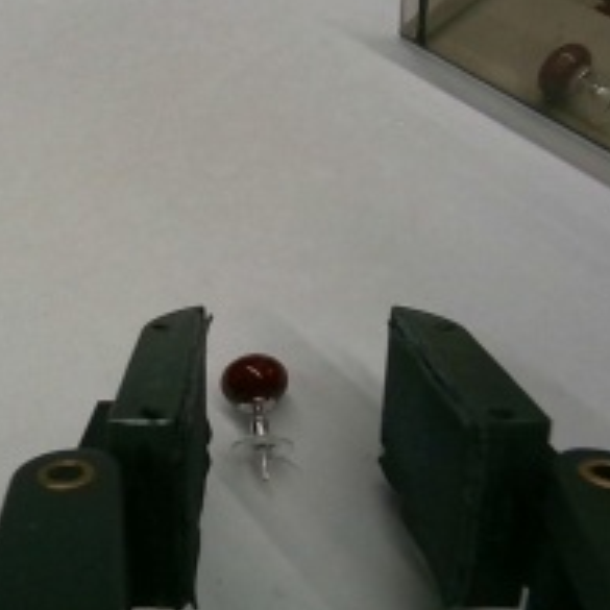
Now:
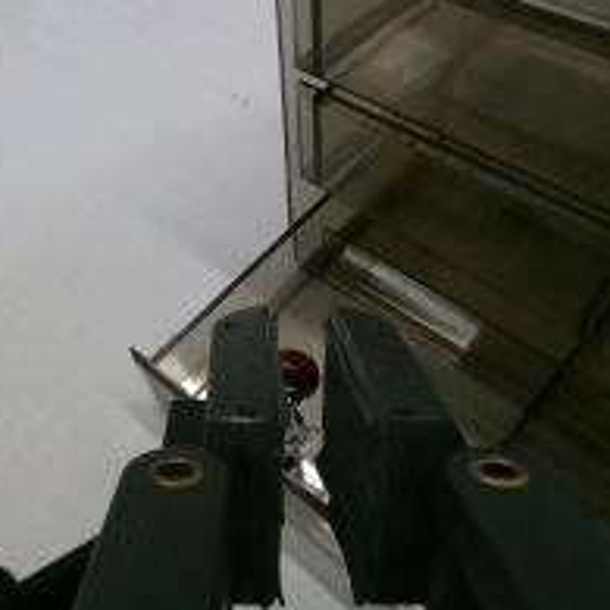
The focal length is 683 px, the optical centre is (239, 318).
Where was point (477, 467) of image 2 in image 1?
on the gripper
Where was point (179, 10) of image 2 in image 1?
out of view
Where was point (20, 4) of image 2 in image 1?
out of view
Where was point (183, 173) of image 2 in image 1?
out of view
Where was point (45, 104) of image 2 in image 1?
out of view
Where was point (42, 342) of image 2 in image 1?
out of view
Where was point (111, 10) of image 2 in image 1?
out of view
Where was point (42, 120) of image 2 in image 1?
out of view
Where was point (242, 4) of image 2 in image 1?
out of view
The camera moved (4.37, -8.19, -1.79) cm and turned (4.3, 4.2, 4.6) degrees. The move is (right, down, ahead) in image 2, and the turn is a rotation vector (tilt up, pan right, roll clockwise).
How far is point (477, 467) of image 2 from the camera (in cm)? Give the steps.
In image 1: it moves with the camera, so can't triangulate
Estimated depth ≈ 6.4 cm
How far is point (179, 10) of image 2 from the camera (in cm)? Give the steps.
In image 1: out of view, so can't triangulate
Estimated depth ≈ 30.6 cm
